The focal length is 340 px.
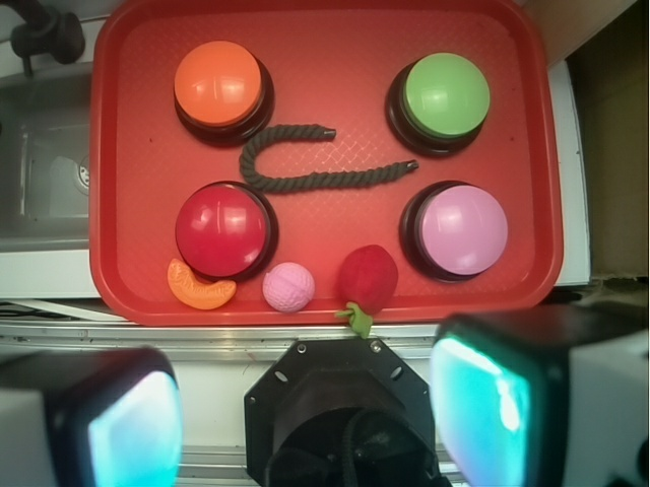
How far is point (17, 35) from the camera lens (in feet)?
0.885

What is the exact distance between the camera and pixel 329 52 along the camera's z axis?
29.7 centimetres

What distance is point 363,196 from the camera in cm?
29.2

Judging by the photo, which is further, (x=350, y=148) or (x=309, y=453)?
(x=350, y=148)

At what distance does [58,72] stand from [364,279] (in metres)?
0.347

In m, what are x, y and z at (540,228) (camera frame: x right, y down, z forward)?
(0.210, -0.018, 0.292)

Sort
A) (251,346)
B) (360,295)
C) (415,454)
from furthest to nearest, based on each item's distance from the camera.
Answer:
(251,346) > (360,295) > (415,454)

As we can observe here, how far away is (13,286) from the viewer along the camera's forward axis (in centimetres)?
28.9

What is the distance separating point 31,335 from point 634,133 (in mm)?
575

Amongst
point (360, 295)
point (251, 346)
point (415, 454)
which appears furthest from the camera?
point (251, 346)

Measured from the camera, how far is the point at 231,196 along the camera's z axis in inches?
10.23

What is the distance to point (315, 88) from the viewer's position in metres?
0.295

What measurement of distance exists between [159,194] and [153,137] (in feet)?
0.170

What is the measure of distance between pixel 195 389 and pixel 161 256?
119 mm

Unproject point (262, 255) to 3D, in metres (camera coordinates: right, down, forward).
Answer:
(-0.037, 0.005, 0.270)

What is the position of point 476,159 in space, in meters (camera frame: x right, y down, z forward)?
(0.151, -0.080, 0.296)

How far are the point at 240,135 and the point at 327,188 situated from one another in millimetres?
86

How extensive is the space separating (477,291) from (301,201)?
0.175m

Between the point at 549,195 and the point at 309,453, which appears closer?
the point at 309,453

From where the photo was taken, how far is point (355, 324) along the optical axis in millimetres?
247

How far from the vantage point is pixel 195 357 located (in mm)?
285

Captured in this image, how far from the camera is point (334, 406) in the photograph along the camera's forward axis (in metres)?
0.204

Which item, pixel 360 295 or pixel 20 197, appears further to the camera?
pixel 20 197
